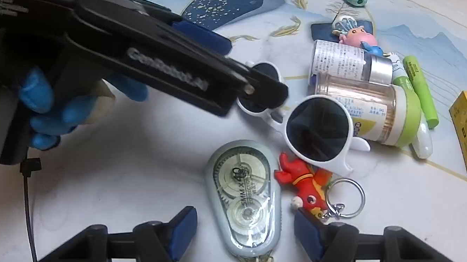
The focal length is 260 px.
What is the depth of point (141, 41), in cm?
9.1
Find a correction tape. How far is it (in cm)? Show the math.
Location: (244, 193)
Opposite edges: (211, 207), (280, 199)
Span in pixels = √((280 - 211)² + (207 - 199)²) = 69 px
True span ≈ 4.5 cm
Distance = focal length × true span / span in pixels = 260 × 4.5 / 69 = 17.0 cm
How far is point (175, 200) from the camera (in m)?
0.18
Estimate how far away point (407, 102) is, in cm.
15.4
